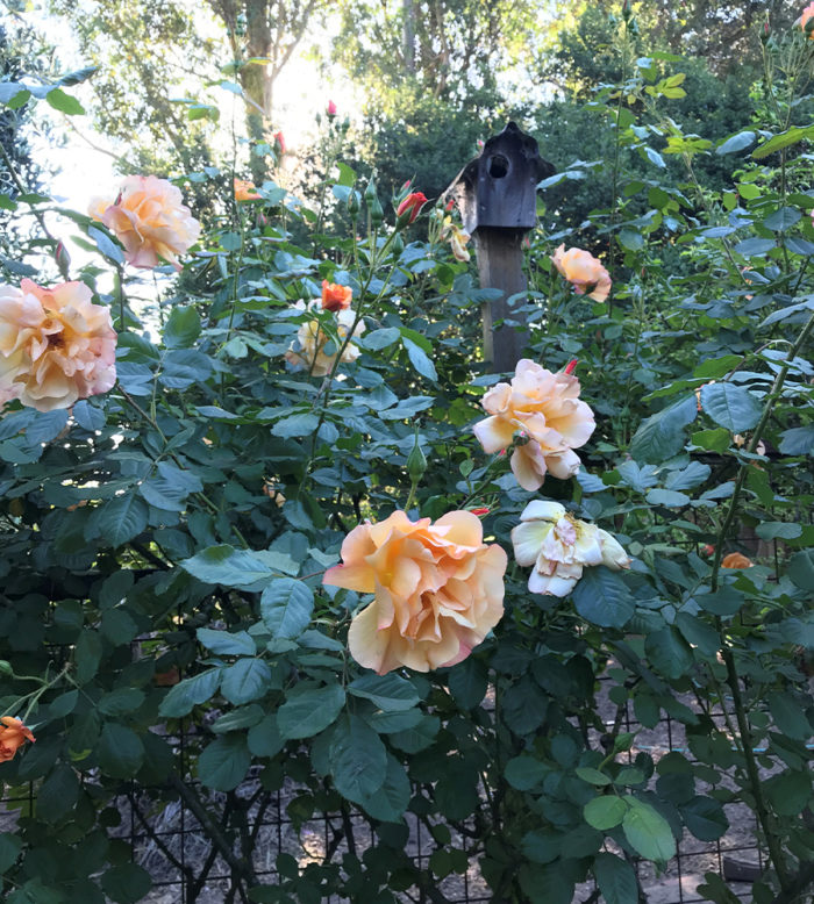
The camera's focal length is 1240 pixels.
As far as I can tell, the wooden birdhouse is two hundred sixty-two centimetres from the camera.
The breadth of the wooden birdhouse is about seventeen centimetres.
Lengthwise, the wooden birdhouse comes in at around twenty-four centimetres.
